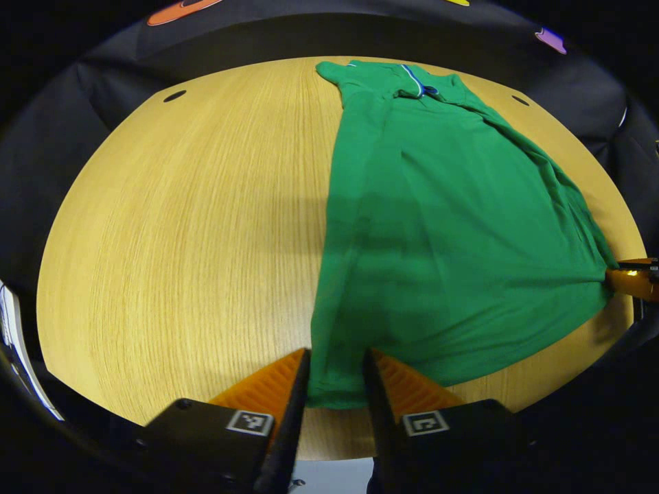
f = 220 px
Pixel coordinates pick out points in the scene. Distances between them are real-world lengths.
What's the straight distance from the spot at (332, 151) over to the spot at (152, 274)?
=> 223 millimeters
If I'm looking through this camera, how far away is the spot at (490, 280)?
=> 152 millimeters
Need the closer of the spot at (332, 151) and the spot at (331, 313) to the camera.
=> the spot at (331, 313)
How far is the spot at (387, 272) to the spot at (331, 313)?
=> 53 millimeters
